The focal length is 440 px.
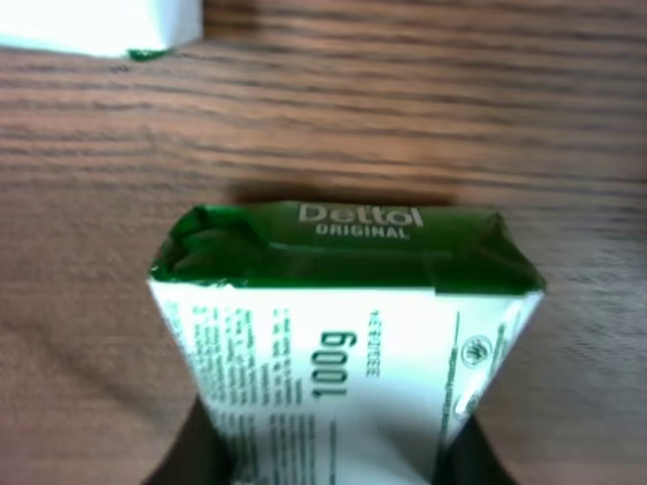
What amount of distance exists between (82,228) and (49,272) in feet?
0.05

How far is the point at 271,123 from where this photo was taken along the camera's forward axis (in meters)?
0.08

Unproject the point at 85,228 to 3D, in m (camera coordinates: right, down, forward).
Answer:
(-0.049, -0.003, 0.091)

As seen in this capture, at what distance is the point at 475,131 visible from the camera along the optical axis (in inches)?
3.05

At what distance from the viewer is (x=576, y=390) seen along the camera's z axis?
0.361 feet

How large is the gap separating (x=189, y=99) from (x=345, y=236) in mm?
37

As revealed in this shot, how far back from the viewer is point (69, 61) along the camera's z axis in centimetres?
7.4

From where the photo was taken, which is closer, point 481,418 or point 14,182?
point 14,182

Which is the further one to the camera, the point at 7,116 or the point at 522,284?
the point at 7,116

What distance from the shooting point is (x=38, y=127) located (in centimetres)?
8.0

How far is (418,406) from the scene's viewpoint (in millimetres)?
69

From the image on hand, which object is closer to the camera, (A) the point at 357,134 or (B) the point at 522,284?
(B) the point at 522,284

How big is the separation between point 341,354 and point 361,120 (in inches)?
1.60

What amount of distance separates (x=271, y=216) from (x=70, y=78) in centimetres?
4.2

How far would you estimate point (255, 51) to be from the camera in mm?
72

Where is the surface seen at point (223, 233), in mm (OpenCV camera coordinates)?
(-15, -1, 67)

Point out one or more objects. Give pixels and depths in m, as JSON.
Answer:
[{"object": "soap pack", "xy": [334, 350], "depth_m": 0.063}]

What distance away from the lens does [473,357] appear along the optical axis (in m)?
0.06
